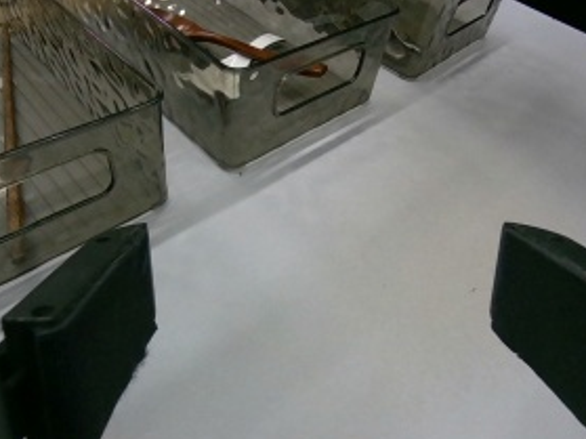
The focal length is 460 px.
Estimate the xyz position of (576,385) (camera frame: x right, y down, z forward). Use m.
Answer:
(0.049, 0.029, 0.079)

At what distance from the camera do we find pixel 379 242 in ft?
0.919

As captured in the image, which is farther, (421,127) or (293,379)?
(421,127)

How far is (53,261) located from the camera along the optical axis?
237 mm

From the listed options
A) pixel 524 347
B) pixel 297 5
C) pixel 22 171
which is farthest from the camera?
pixel 297 5

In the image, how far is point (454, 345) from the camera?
9.49 inches

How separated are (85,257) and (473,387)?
20.7 centimetres

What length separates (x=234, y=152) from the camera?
0.949 feet

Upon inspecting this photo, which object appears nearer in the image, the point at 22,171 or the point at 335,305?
the point at 22,171

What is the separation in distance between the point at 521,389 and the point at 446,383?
4.0 cm

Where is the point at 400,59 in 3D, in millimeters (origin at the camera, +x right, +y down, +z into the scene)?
(93, -139, 397)

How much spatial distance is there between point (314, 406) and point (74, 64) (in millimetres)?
259

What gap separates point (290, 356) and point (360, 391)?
3.7 cm

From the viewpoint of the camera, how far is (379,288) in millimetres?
258

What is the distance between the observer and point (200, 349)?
0.221 metres

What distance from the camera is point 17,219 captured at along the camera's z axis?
0.249m

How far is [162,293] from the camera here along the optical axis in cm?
23.8

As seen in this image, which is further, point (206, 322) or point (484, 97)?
point (484, 97)

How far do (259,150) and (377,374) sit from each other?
160 mm

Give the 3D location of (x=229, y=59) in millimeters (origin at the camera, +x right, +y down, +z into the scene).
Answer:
(-50, -126, 359)

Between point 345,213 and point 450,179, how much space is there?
0.089m

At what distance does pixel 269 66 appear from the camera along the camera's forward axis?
255 millimetres

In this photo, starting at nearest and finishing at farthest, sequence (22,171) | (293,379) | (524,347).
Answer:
1. (524,347)
2. (22,171)
3. (293,379)
